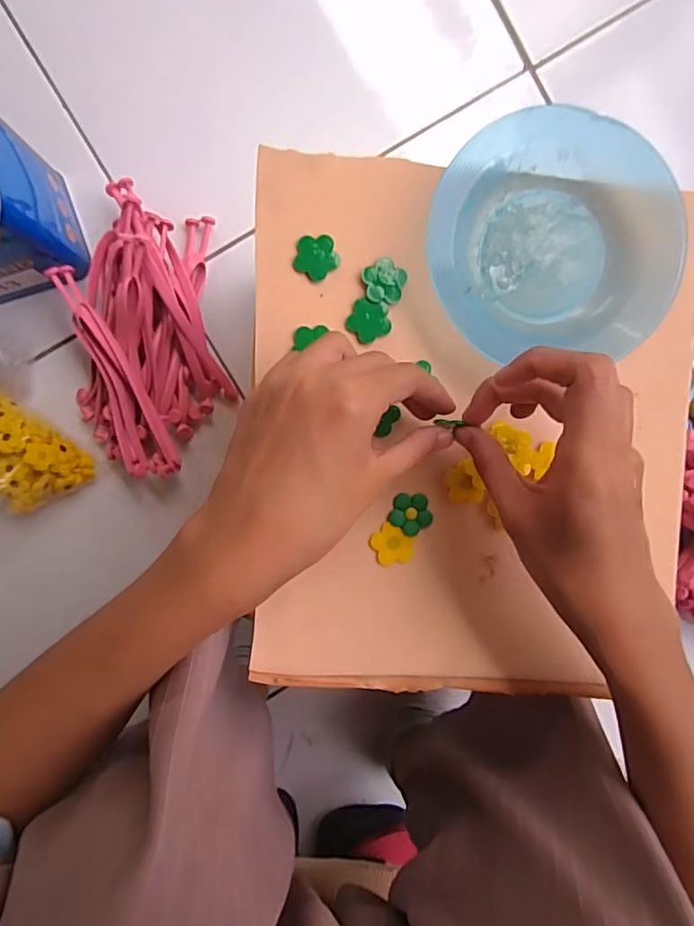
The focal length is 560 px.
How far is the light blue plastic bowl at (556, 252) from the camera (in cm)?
29.0
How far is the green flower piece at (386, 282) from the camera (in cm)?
29.6
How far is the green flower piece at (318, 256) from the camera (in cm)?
29.4
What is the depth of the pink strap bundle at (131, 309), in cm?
49.9
